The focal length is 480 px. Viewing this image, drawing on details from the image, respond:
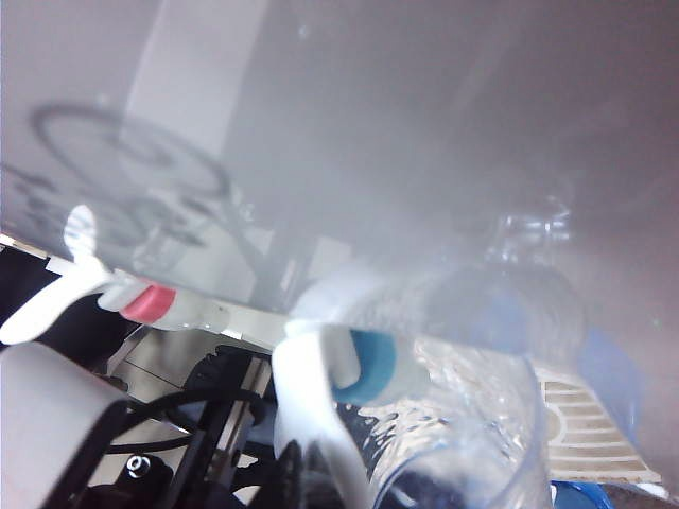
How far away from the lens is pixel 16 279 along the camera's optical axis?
78.9 cm

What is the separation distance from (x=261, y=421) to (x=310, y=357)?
3.56 inches

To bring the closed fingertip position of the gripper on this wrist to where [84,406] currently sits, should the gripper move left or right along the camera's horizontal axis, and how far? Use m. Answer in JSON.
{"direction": "left", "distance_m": 0.039}

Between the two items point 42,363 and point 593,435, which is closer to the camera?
point 42,363

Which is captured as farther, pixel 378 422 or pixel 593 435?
pixel 593 435

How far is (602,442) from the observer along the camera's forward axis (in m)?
0.250

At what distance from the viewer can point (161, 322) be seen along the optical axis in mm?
193

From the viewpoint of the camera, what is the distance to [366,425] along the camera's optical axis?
0.196 m

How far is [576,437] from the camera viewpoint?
0.258 meters

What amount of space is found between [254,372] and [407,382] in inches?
2.76

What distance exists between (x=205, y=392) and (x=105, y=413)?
87mm

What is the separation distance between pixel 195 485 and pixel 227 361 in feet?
0.155

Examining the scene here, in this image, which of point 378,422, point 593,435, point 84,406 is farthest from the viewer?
point 593,435

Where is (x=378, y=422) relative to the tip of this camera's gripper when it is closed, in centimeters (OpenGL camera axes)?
(2.2, -3.1, -9.9)

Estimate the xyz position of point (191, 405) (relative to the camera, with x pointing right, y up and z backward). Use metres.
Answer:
(-0.056, -0.056, -0.178)

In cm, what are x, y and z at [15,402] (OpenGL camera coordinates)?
(-5.8, -2.6, -8.4)

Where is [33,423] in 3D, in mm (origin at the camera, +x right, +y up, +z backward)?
(-54, -30, -84)

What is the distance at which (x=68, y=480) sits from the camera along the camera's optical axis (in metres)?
0.082

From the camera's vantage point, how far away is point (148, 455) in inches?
6.69

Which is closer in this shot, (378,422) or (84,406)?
(84,406)

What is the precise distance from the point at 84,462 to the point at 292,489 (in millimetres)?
38

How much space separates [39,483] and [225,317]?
5.53 inches

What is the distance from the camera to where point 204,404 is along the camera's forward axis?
0.178 meters

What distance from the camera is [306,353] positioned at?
10.7cm

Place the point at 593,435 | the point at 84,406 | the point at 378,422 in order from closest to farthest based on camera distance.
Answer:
1. the point at 84,406
2. the point at 378,422
3. the point at 593,435

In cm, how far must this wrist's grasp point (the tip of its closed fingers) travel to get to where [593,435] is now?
21.8
